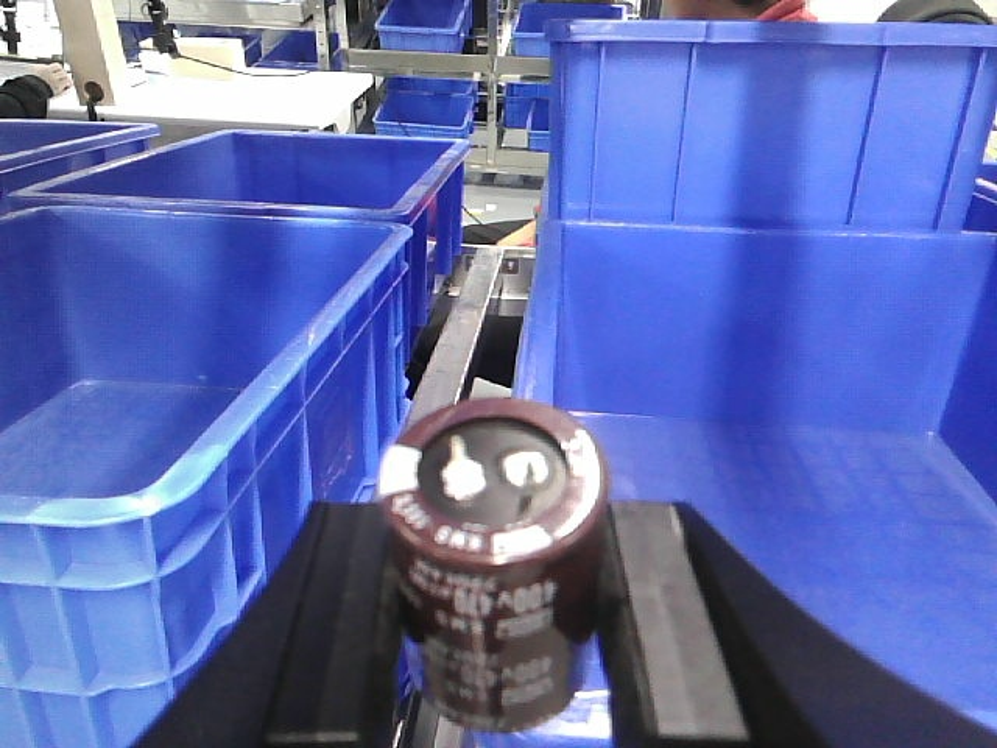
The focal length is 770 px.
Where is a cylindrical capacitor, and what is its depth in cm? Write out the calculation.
Position in the image: (493, 486)
Opposite edges: (399, 583), (601, 545)
Span in pixels = sqrt((601 - 399)^2 + (583 - 545)^2) = 206 px
True span ≈ 2.5 cm
Distance from the camera = focal length * true span / span in pixels = 770 * 2.5 / 206 = 9.3 cm
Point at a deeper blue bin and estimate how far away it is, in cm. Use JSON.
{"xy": [203, 374], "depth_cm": 65.9}
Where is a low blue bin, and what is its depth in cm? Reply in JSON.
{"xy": [84, 144], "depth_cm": 88.2}
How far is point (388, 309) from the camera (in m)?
0.545
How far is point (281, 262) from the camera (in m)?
0.615
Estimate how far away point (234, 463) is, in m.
0.292
